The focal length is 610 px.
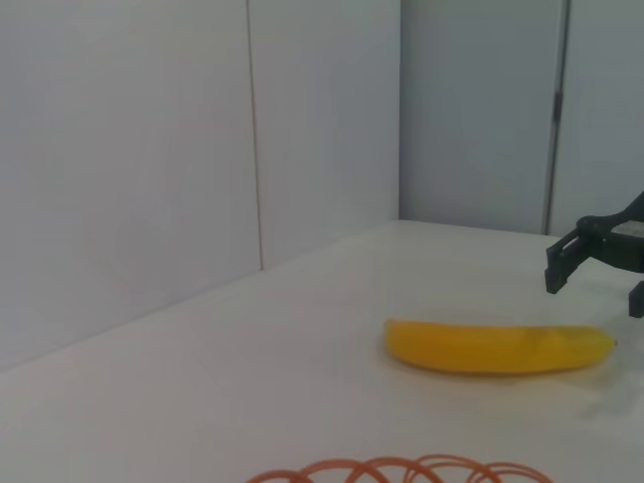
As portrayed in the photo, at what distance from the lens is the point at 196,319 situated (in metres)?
0.67

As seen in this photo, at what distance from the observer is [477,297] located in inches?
28.09

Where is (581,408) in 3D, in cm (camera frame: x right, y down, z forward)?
(20.0, 12.4, 46.7)

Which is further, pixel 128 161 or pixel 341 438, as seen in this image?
pixel 128 161

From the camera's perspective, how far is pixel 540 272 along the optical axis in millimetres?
803

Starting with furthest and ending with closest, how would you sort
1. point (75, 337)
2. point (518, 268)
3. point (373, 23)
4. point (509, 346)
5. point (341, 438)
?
point (373, 23), point (518, 268), point (75, 337), point (509, 346), point (341, 438)

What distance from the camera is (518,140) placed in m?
1.01

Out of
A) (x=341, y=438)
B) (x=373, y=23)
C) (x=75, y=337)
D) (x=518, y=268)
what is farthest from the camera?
(x=373, y=23)

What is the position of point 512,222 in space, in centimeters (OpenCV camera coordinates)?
(33.6, -3.6, 105.0)

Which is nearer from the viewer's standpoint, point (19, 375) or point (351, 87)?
point (19, 375)

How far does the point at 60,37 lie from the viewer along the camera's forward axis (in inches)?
21.50

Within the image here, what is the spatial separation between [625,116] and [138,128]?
70.6 centimetres

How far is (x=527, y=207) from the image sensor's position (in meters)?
1.03

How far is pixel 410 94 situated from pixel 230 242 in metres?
0.51

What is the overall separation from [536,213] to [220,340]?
0.64m

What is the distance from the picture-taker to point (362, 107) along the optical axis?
0.99 metres

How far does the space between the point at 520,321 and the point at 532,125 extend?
0.47 m

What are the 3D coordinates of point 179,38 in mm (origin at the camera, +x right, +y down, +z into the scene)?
(-144, -219, 658)

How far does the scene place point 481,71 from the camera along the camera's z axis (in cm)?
102.4

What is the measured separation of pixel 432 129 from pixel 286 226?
15.14 inches

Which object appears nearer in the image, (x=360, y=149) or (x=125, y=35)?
(x=125, y=35)

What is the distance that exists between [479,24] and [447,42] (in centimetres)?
6.0

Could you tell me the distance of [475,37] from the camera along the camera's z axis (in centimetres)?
101.7
